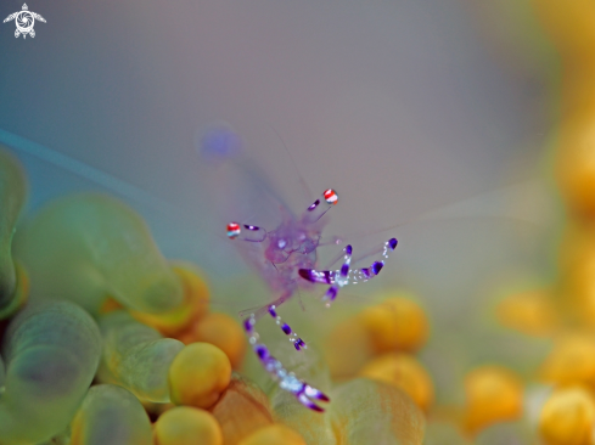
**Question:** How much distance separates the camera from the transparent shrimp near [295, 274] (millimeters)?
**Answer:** In camera coordinates, the transparent shrimp near [295, 274] has a depth of 43 mm.

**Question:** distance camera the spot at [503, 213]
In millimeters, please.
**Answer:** The spot at [503, 213] sits 46 mm from the camera.

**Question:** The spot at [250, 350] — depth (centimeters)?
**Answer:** From where the picture was taken, the spot at [250, 350] is about 4.0 cm away.

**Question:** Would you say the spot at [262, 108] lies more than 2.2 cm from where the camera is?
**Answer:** yes

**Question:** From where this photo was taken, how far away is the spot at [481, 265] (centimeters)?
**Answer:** In camera coordinates, the spot at [481, 265] has a depth of 4.6 cm.

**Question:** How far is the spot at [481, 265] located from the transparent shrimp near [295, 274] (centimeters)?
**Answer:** Between the spot at [481, 265] and the transparent shrimp near [295, 274], the distance is 1.2 cm.

